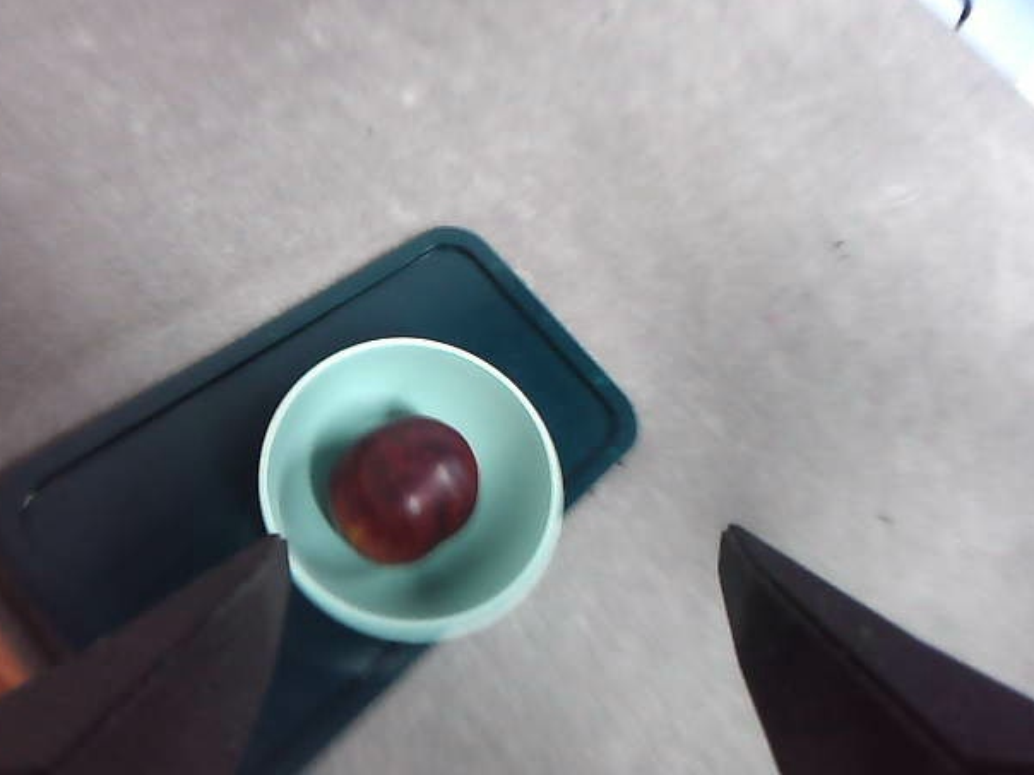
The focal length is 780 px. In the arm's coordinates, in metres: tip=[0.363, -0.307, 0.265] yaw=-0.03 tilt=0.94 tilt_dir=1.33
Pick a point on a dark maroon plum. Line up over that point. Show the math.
Dark maroon plum: pixel (404, 485)
Going straight down, the gripper lands at: (354, 735)
Gap right in the image ≈ 0.005 m
Gap up in the image ≈ 0.084 m
Image right, in the arm's axes = (cos(yaw), sin(yaw)) = (cos(-0.03), sin(-0.03)) = (1.000, -0.030)
Image up, in the arm's axes = (-sin(yaw), cos(yaw)) = (0.030, 1.000)
Move = gap right · image right + gap up · image up = 0.005 · (1.000, -0.030) + 0.084 · (0.030, 1.000) = (0.008, 0.084) m
Goal = tip + move = (0.363, -0.307) + (0.008, 0.084) = (0.371, -0.223) m
Length of the move = √(0.008² + 0.084²) = 0.084 m
Lined up before moving (within 0.02 m)? 0.084 ≥ 0.02, so no
